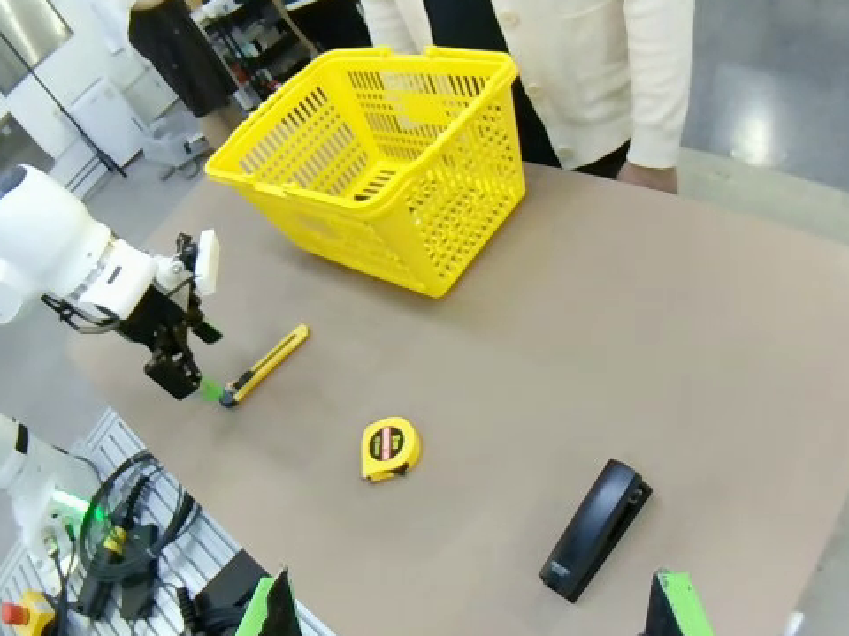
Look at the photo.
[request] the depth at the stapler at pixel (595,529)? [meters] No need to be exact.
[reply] I'd estimate 0.49 m.
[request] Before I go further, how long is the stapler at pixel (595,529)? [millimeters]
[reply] Probably 114 mm.
